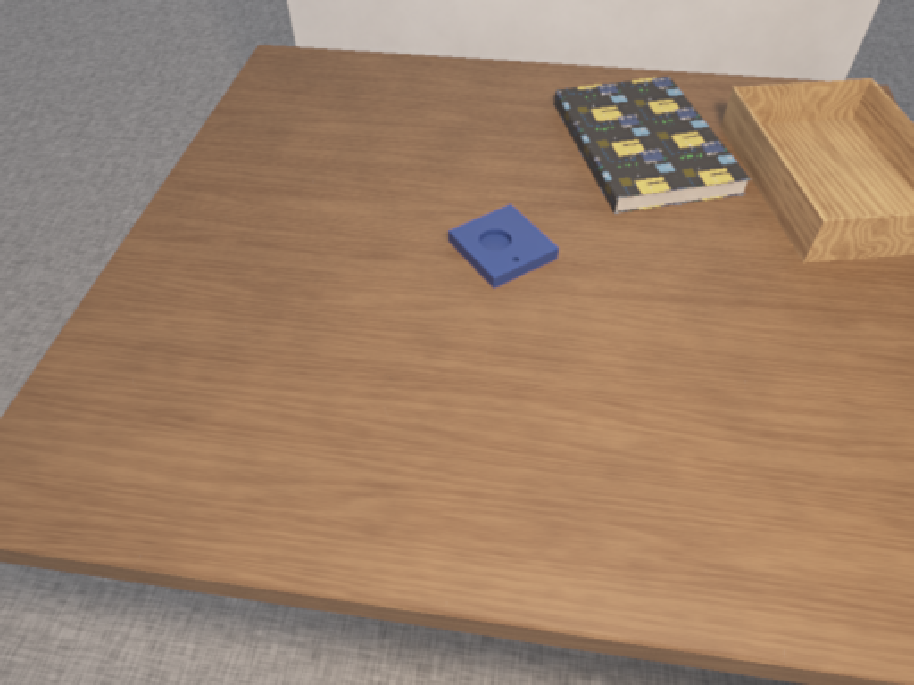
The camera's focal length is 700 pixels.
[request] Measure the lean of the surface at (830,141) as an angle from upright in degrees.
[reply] 90
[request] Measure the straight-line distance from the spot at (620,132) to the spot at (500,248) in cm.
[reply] 22
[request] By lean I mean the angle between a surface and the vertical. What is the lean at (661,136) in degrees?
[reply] 90
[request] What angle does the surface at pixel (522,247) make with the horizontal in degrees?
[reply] 0
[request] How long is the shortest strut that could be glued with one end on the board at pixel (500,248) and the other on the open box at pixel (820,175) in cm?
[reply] 22
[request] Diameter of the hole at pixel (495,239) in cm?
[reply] 3
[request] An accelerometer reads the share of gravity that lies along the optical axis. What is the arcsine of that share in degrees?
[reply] 50
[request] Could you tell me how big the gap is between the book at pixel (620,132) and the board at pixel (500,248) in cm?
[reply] 9
